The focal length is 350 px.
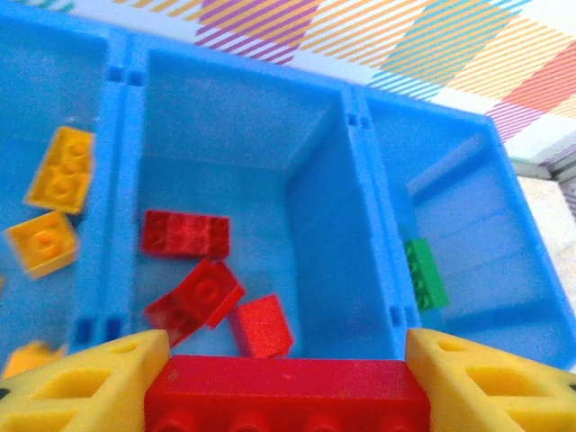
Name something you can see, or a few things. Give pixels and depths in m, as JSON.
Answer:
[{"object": "long blue plastic bin", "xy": [360, 225], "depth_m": 0.223}, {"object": "long red plastic building brick", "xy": [286, 391], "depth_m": 0.073}]

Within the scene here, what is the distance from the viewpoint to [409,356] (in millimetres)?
90

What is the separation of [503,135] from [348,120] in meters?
0.344

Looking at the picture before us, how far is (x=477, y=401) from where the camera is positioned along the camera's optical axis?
0.060m

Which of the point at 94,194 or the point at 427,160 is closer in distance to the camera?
the point at 94,194

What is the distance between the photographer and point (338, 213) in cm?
24.8

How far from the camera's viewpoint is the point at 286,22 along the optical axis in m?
0.289

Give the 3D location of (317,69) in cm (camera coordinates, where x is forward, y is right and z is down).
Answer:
(33.7, 3.3, -14.1)

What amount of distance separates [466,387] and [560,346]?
25.3 centimetres

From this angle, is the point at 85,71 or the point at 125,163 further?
the point at 85,71

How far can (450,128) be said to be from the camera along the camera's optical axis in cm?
30.9

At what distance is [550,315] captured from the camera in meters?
0.255

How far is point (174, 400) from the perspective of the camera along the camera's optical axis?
0.239 ft

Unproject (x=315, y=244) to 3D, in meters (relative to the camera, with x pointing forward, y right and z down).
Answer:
(0.277, 0.025, 0.021)

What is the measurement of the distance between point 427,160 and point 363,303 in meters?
0.198

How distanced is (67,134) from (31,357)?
0.152m

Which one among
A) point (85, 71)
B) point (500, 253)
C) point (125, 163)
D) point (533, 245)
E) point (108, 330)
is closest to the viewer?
point (108, 330)

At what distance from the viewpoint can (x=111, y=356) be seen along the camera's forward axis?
74 millimetres
